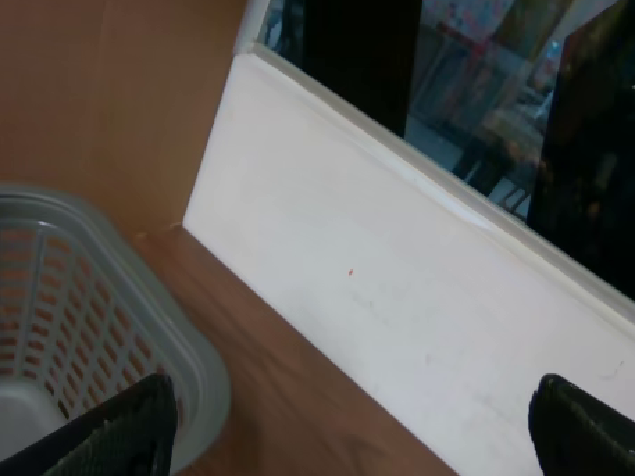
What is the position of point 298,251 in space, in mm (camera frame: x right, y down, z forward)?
(-31, 24, 778)

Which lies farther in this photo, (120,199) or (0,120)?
(120,199)

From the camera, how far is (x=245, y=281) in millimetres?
874

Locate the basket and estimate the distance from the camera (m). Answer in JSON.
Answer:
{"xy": [40, 308], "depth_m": 0.482}

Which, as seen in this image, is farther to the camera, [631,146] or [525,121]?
[525,121]

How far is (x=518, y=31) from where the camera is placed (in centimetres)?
51.9

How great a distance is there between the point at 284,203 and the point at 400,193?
0.215 meters

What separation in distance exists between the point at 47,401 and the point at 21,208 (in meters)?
0.247

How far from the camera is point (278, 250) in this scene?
80.2 centimetres

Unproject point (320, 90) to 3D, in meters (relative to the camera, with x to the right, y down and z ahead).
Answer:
(0.005, -0.221, 0.678)

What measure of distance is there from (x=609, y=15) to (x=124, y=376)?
0.619 meters

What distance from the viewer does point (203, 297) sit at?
801mm

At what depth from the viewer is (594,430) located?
6.7 centimetres

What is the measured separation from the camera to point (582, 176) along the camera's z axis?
0.526 metres

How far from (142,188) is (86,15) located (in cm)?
30.1

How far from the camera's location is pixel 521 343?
1.956ft

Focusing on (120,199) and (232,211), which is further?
(232,211)

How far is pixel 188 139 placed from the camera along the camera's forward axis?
0.781 m
